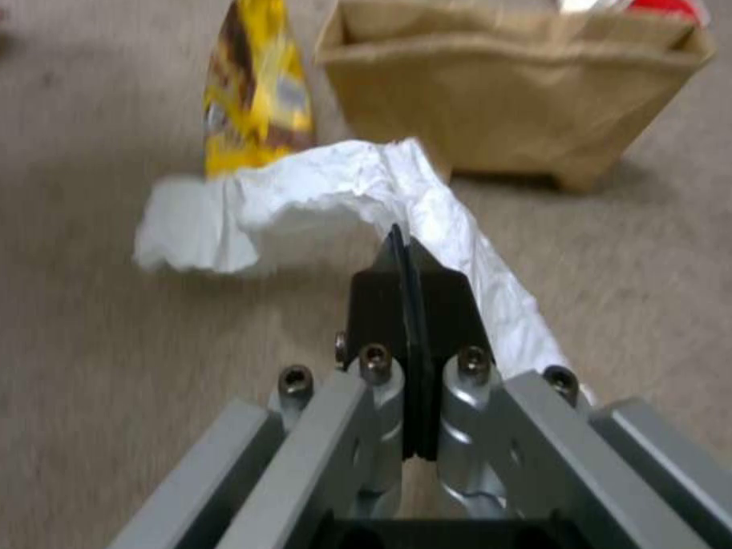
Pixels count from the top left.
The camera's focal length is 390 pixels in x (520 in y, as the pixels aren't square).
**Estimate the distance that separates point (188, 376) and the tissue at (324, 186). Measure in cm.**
8.8

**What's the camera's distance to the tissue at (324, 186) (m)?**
0.166

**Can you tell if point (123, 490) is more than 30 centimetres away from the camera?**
nope

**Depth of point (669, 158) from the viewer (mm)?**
281

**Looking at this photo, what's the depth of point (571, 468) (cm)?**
6.2

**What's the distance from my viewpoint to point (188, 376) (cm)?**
17.6

